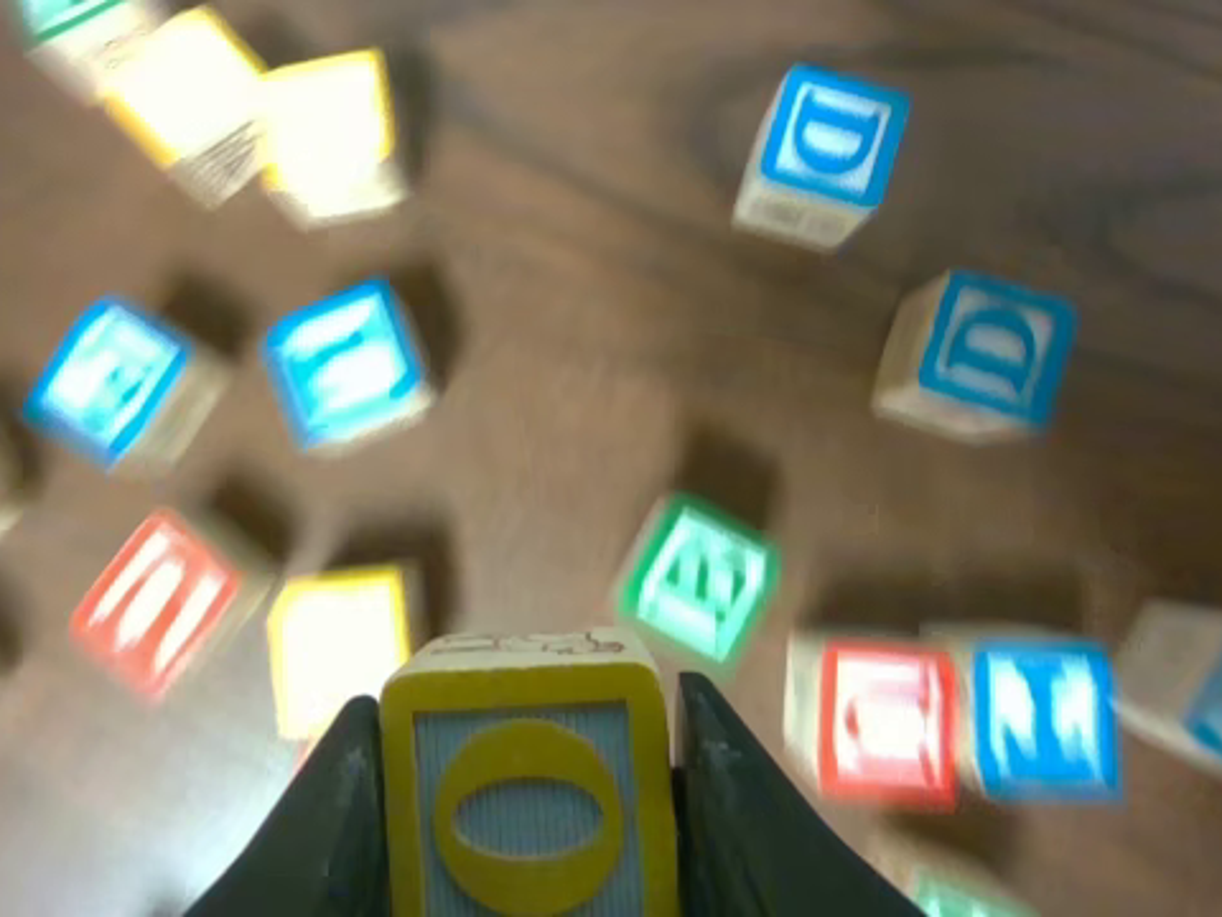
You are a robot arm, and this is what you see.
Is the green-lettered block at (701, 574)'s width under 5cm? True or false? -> True
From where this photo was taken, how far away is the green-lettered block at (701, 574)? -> 19.3cm
